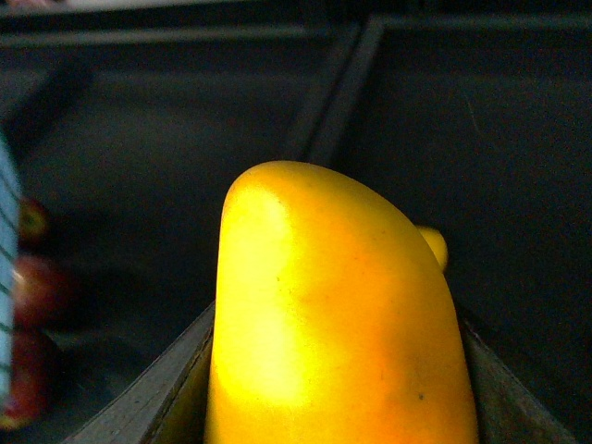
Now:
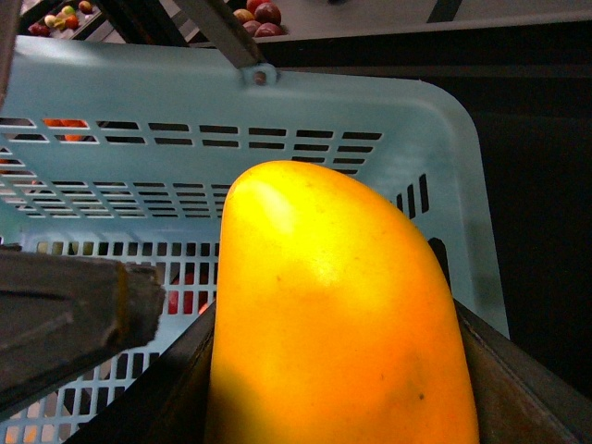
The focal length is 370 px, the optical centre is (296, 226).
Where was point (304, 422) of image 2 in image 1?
moved
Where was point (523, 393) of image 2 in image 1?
on the gripper
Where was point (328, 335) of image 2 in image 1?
moved
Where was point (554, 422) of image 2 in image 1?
on the gripper
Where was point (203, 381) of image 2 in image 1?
on the gripper
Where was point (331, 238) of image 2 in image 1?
moved
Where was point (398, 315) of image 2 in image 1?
moved
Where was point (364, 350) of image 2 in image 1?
moved
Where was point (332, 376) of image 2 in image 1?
moved
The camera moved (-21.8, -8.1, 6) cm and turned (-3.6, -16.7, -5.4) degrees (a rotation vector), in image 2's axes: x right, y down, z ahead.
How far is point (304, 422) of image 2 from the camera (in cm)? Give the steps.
Same point in image 1: it moved, so can't triangulate
Estimated depth ≈ 6.3 cm
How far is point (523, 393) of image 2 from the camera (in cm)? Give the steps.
Same point in image 1: it moves with the camera, so can't triangulate
Estimated depth ≈ 6.6 cm
